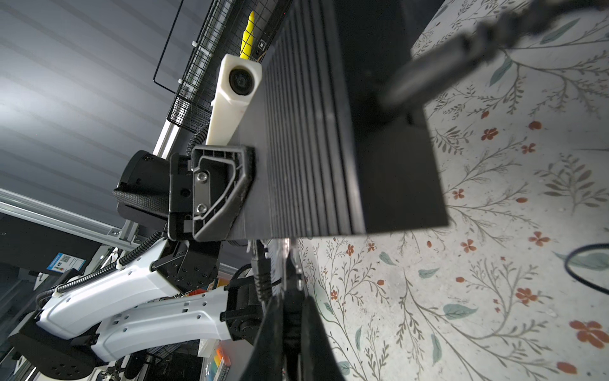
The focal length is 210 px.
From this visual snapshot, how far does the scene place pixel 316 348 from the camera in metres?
0.06

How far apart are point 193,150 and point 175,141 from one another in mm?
415

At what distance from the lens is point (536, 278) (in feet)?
0.61

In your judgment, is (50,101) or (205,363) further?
(205,363)

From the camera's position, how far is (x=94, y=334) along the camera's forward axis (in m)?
0.32

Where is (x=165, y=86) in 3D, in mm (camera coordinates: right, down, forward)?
(-277, -201, 464)

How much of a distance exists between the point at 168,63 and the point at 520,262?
61.6cm

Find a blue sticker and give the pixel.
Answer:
[64,264]

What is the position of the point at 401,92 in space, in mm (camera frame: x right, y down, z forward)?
(22, -18, 44)

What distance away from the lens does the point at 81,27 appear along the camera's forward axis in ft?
1.32

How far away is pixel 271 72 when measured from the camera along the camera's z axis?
0.268ft

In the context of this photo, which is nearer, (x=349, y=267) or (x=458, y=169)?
(x=458, y=169)

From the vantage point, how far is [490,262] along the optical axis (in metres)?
0.22

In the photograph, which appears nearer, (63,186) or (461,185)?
(461,185)

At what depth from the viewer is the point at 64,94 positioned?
17.48 inches

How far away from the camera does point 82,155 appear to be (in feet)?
1.65

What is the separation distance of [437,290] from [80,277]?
0.47m

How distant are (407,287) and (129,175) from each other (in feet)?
1.11
